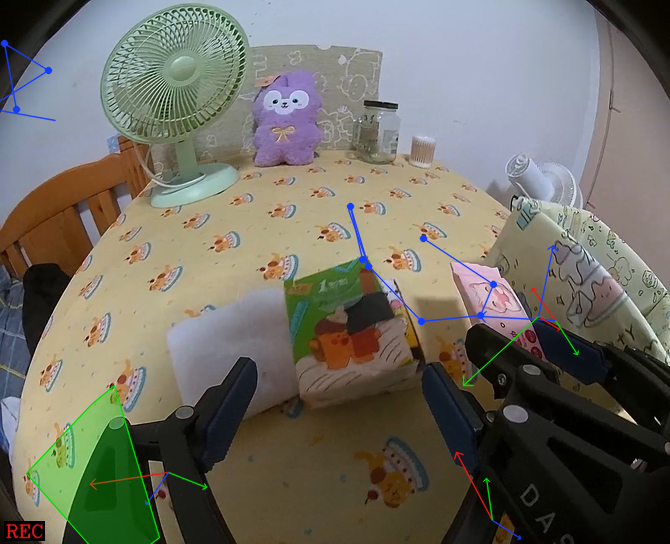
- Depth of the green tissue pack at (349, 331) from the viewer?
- The camera is 11.8 cm from the green tissue pack at (349, 331).
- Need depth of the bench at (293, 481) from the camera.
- Maybe 10.4 cm.
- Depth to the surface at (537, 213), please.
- It's about 12.2 cm away.
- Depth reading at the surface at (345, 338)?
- Depth: 11.6 cm.
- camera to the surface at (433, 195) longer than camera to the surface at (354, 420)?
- yes
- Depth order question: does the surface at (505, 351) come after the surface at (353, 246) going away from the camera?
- no
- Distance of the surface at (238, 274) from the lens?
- 21.6 cm from the camera.
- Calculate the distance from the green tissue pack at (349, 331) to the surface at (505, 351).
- Looks like 6.9 cm.
